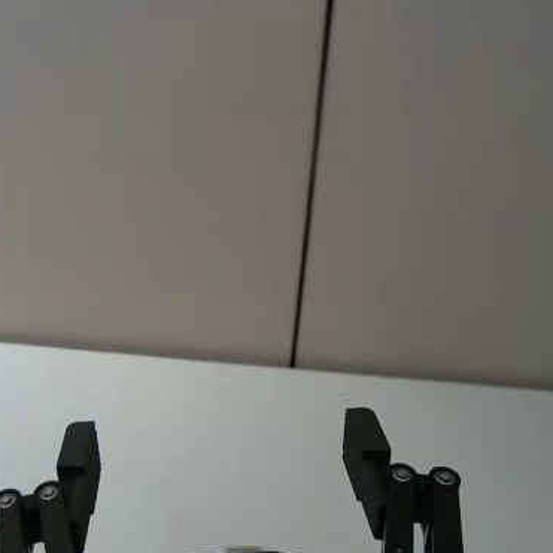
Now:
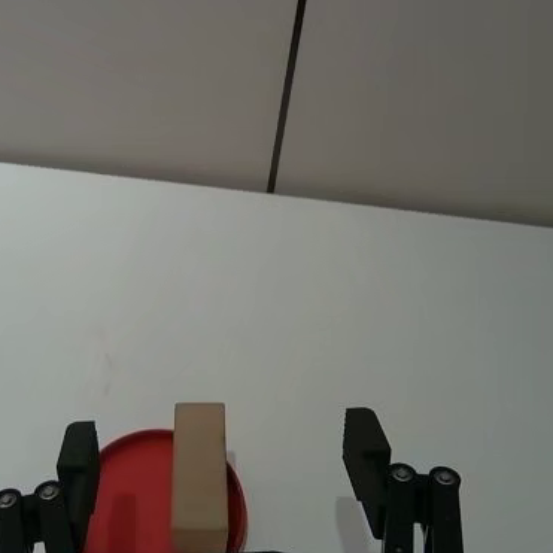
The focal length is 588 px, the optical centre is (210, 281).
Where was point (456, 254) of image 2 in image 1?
[450, 412]
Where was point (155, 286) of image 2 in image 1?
[204, 449]
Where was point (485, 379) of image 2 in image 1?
[480, 521]
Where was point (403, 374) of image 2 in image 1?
hidden
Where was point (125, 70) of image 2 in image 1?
[174, 275]
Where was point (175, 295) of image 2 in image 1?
[220, 457]
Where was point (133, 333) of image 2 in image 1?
[188, 489]
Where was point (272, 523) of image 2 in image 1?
out of view
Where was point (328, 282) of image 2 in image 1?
hidden
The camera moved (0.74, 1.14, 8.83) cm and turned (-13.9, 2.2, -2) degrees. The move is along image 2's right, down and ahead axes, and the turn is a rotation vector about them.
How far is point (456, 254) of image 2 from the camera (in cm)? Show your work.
Match in image 1: (450, 412)
Lens distortion: small
With the camera's turn undone = (450, 412) rotated by (13.9, -2.2, 2) degrees = (416, 274)
Shift in x = 416 − 456 = -40 px
Pixels from centre = 416 − 210 = 206 px
Depth = (focal length × move right − pixels from centre × move ahead) / shift = (588 × 0.74 − 206 × 8.83) / (-40) = (435.12 − 1818.98) / (-40) = -1383.86 / (-40) = 34.6 cm
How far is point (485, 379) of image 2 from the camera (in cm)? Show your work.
Match in image 1: (480, 521)
Lens distortion: small
With the camera's turn undone = (480, 521) rotated by (13.9, -2.2, 2) degrees = (431, 372)
Shift in x = 431 − 485 = -54 px
Pixels from centre = 431 − 210 = 221 px
Depth = (focal length × move right − pixels from centre × move ahead) / shift = (588 × 0.74 − 221 × 8.83) / (-54) = (435.12 − 1951.43) / (-54) = -1516.31 / (-54) = 28.1 cm
